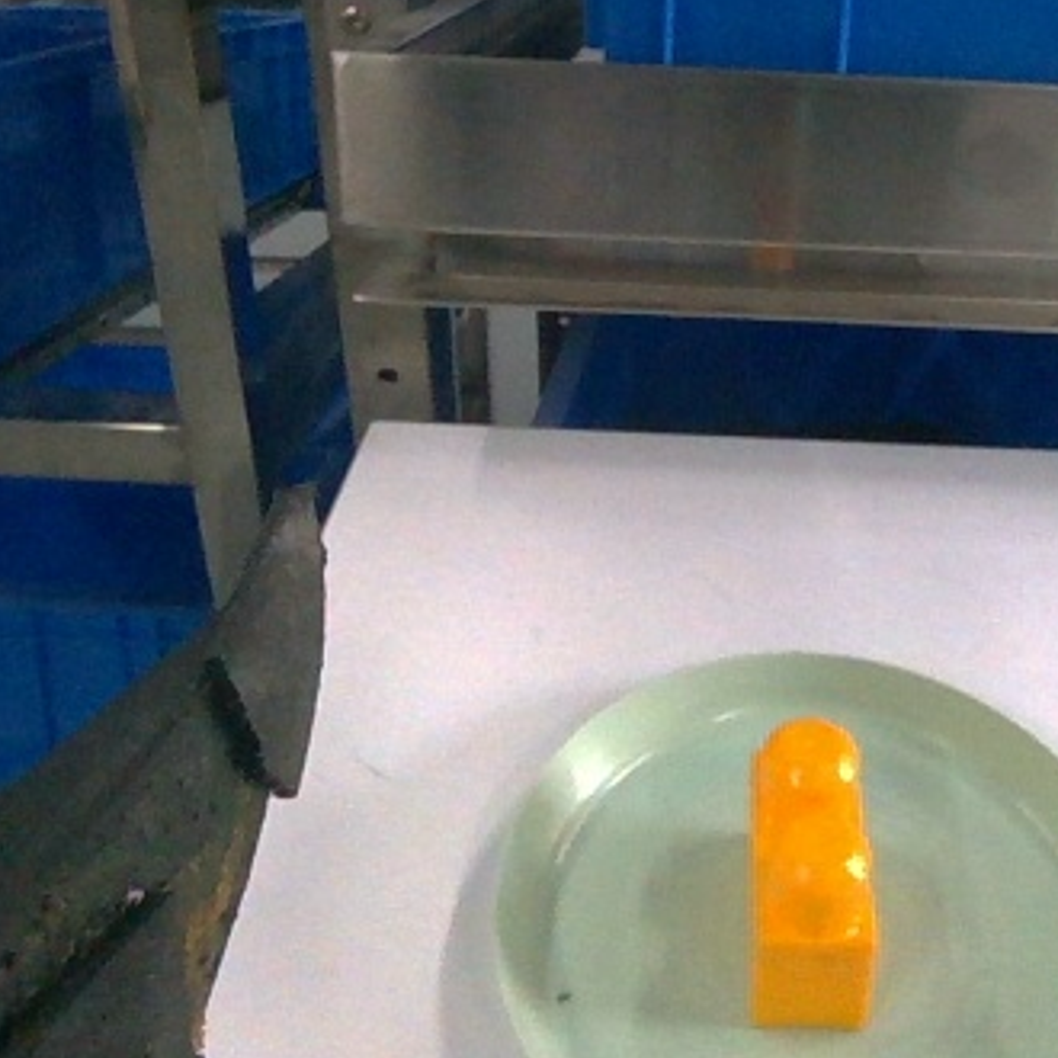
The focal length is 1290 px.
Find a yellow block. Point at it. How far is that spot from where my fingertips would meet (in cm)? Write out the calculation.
Where the fingertips would meet: pixel (829, 634), depth: about 10.0 cm
Yellow block: pixel (812, 876), depth: about 31.9 cm
Forward = object depth - fingertip depth = 31.9 - 10.0 = 21.9 cm
Right of the fingertips: about 1.5 cm
Down from the fingertips: about 11.1 cm
Distance = sqrt(forward^2 + right^2 + down^2) = sqrt(21.9^2 + 1.5^2 + 11.1^2) = 24.6 cm
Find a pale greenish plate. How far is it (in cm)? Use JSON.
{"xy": [601, 902], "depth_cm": 36.8}
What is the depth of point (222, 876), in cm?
8.6
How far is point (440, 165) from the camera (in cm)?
50.1
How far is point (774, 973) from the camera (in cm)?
32.5
